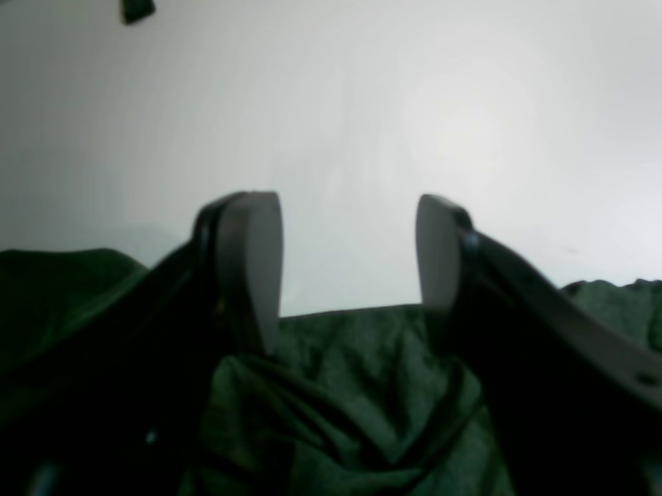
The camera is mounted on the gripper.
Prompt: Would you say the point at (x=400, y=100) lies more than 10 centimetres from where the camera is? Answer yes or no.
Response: Yes.

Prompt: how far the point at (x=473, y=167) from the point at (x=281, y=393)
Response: Around 16.3 centimetres.

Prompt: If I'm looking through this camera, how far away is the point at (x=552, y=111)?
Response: Around 22.4 centimetres.

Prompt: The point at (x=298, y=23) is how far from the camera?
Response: Around 29.0 centimetres.

